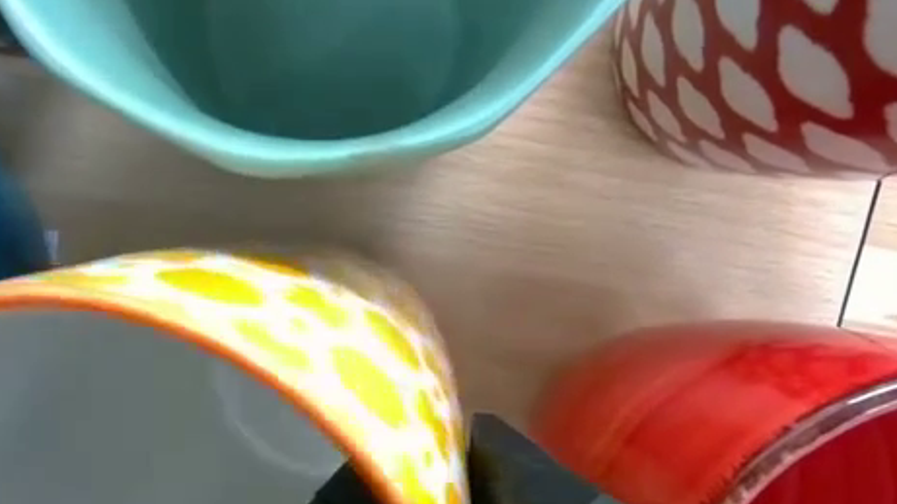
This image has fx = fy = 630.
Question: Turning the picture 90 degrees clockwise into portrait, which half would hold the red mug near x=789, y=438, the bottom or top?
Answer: bottom

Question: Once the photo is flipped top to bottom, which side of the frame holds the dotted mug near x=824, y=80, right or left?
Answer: right

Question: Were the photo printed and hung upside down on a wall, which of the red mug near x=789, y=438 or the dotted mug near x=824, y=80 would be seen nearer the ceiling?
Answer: the red mug

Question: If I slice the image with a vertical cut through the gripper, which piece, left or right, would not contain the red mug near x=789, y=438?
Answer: left

